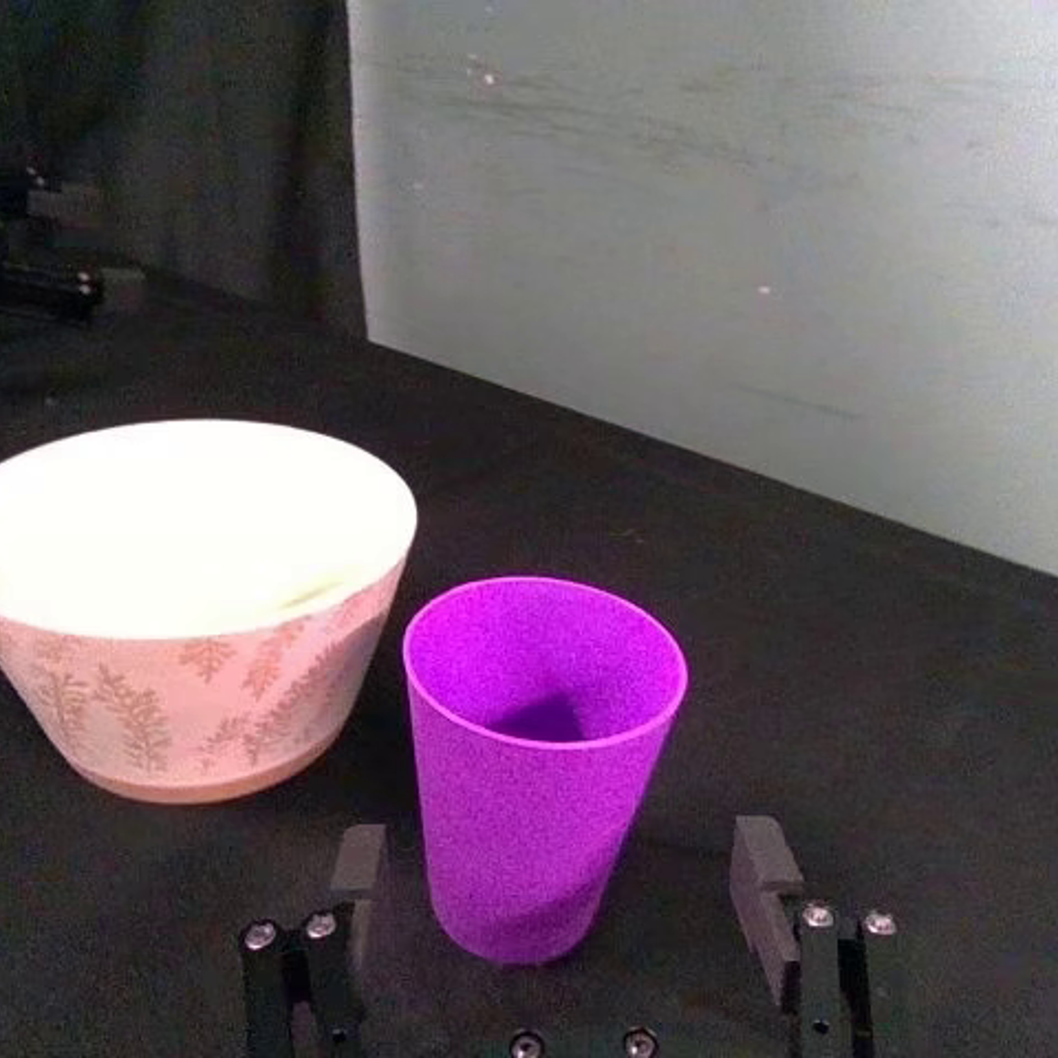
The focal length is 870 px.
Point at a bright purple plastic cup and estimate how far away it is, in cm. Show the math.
Pixel: (549, 684)
Edge pixels: (536, 579), (575, 947)
Span in pixels = √((575 - 536)² + (947 - 579)²) = 370 px
Real span ≈ 9.4 cm
Depth = focal length · real span / span in pixels = 870 · 9.4 / 370 = 22.1 cm
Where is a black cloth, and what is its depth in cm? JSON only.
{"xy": [966, 732], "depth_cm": 31.7}
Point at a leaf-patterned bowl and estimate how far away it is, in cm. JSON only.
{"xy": [177, 585], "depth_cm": 31.6}
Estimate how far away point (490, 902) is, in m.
0.20
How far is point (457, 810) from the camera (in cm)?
18.8
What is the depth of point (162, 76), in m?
0.84
